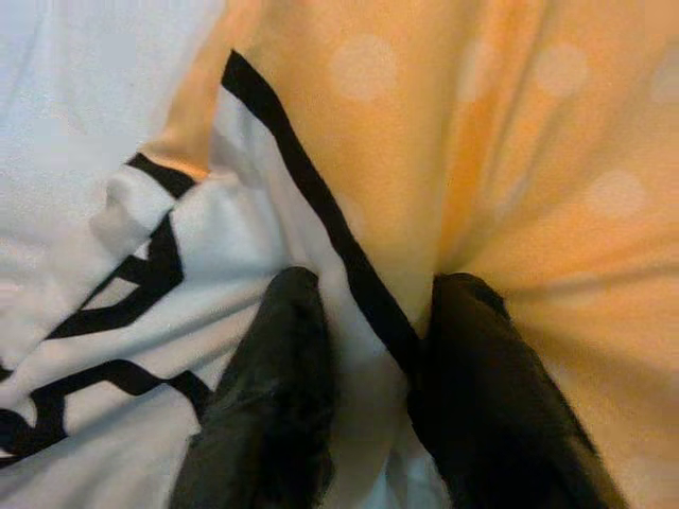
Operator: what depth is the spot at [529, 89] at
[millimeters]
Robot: Estimated at 82mm.
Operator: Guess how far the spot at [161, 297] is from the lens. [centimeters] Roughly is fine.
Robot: That's 10cm.
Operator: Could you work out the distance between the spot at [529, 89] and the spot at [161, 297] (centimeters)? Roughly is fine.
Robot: 9cm or so.
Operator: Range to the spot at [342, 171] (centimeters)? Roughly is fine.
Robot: Roughly 8cm.
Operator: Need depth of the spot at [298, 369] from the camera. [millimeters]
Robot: About 64mm from the camera.
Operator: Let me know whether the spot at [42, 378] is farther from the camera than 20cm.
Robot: no
